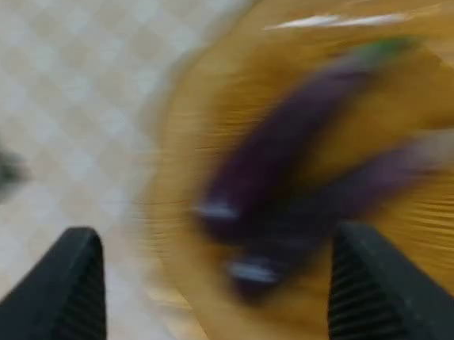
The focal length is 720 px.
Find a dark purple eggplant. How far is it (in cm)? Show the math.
Location: (290, 238)
Edges: (232, 278), (446, 129)
Size in the image = √((446 − 232)² + (278 − 129)²) = 261 px
True size ≈ 14.4 cm
Distance from the camera = focal length × true size / size in the image = 720 × 14.4 / 261 = 39.7 cm
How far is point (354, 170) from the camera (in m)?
0.388
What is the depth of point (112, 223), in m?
0.501
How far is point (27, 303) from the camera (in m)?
0.090
